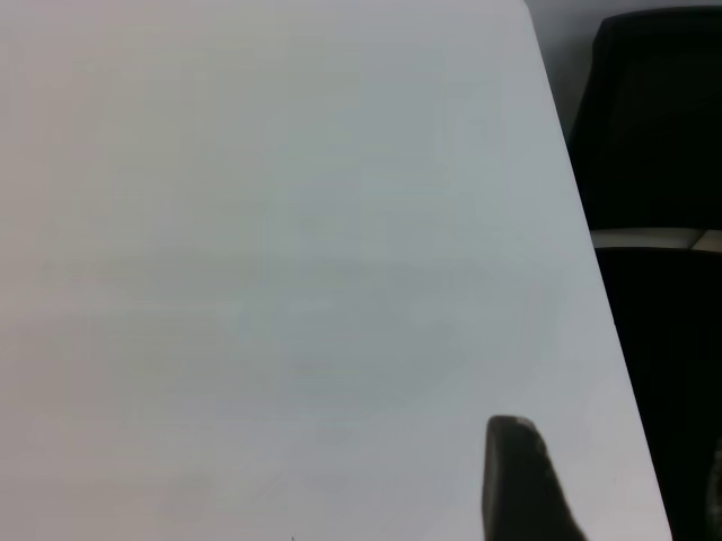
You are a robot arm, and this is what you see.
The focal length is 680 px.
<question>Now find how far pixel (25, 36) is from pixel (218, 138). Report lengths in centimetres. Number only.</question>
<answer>21.7</answer>
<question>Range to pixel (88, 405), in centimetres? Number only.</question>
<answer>47.1</answer>
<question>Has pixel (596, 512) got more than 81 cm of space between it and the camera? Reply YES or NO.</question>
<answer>NO</answer>
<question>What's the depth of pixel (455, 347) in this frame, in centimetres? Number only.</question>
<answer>51.8</answer>
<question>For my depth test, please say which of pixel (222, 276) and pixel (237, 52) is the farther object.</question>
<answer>pixel (237, 52)</answer>
